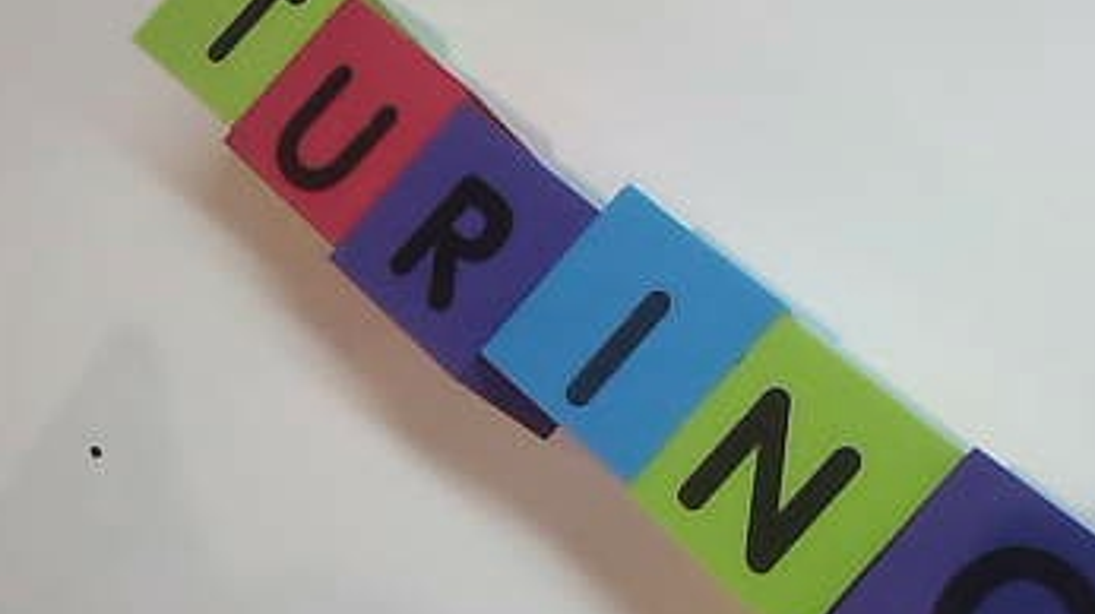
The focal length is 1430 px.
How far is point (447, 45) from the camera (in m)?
0.419
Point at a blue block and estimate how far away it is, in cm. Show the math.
Position in the image: (644, 318)
Endpoints: (554, 419), (706, 245)
Apparent size = √((706 − 554)² + (419 − 245)²) = 231 px
True size ≈ 5.0 cm
Distance = focal length × true size ÷ apparent size = 1430 × 5.0 ÷ 231 = 31.0 cm
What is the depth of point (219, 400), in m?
0.406
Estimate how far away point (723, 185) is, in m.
0.372
